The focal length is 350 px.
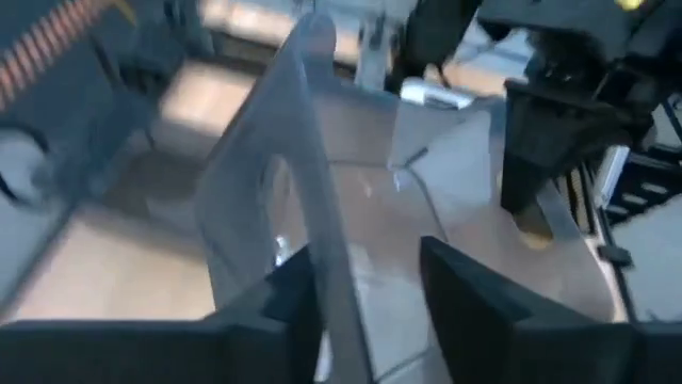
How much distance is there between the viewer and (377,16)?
68.9cm

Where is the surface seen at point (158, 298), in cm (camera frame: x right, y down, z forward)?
(-18.5, 10.2, 34.1)

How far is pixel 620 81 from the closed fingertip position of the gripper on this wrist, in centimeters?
17.1

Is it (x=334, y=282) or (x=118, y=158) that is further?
(x=118, y=158)

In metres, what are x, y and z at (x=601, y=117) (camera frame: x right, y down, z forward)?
(0.144, -0.043, 0.190)

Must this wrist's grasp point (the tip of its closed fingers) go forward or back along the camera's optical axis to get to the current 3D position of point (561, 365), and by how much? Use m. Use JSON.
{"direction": "back", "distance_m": 0.064}

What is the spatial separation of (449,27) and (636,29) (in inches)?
13.28

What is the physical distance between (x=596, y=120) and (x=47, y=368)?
240 mm

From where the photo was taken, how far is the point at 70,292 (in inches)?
12.90

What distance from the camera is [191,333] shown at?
0.034m

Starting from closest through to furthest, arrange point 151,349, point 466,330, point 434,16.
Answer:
point 151,349 → point 466,330 → point 434,16

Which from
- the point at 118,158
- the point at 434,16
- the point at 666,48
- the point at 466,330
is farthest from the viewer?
the point at 434,16

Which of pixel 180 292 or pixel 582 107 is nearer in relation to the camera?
pixel 582 107

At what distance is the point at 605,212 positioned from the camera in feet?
1.928

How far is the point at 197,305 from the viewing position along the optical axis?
346 mm

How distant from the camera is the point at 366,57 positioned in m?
0.637

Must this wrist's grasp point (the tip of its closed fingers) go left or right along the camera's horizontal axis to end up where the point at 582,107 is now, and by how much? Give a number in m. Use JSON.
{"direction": "right", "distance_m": 0.119}

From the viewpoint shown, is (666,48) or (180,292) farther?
(180,292)

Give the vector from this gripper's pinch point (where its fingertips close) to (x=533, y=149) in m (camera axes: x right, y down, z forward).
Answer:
(0.099, -0.046, 0.088)

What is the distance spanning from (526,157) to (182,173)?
0.374 m

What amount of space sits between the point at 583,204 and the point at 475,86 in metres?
0.292

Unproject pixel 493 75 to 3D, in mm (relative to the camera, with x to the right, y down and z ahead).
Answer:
(315, -253, 719)

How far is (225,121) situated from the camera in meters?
0.511

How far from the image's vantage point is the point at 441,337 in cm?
8.8

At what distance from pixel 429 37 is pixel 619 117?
0.354 m

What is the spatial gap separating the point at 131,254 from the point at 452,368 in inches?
14.61

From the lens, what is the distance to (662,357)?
0.034m
